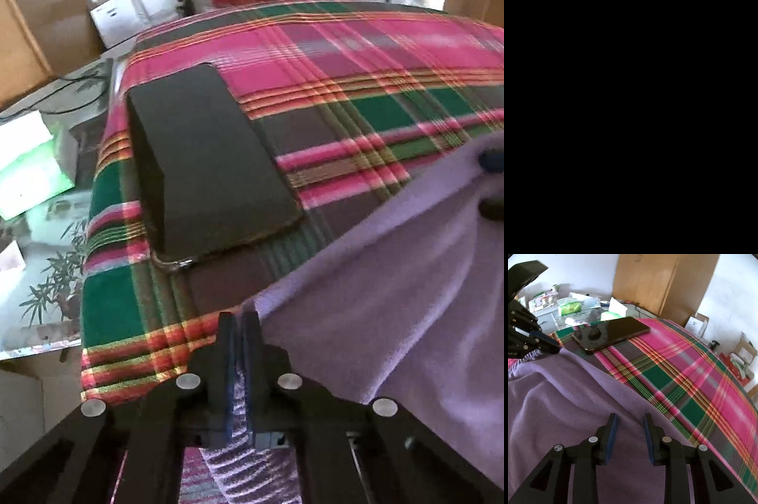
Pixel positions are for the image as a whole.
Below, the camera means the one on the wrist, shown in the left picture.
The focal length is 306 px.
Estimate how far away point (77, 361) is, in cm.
82.1
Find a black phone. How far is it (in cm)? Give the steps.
Pixel: (206, 160)
Edges: (138, 184), (266, 139)
Span in the image = sqrt((266 - 138)**2 + (184 - 139)**2) = 136 px
Real span ~ 8.1 cm
Depth = focal length * real span / span in the image = 306 * 8.1 / 136 = 18.2 cm
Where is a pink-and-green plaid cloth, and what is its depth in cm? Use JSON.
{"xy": [366, 55], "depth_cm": 23.1}
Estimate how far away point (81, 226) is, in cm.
34.6
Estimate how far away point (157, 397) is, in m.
0.07
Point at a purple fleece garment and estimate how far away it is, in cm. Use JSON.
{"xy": [465, 314], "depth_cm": 11.8}
